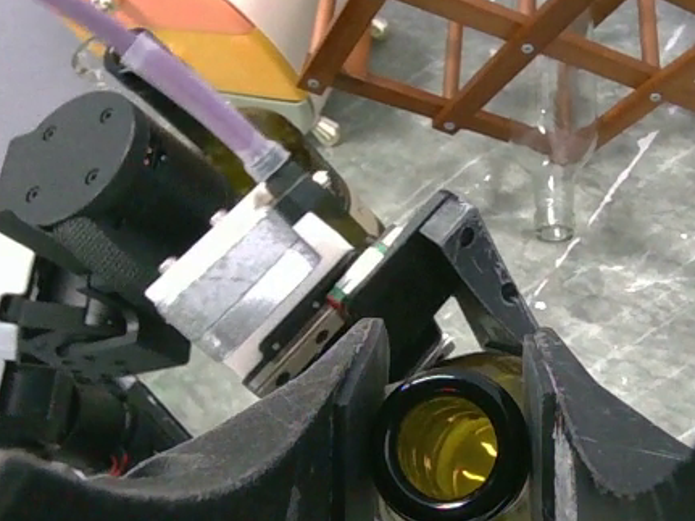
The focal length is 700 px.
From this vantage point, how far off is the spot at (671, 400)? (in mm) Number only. 452
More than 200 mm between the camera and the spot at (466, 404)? no
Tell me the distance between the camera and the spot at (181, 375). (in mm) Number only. 650
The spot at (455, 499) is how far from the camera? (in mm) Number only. 121
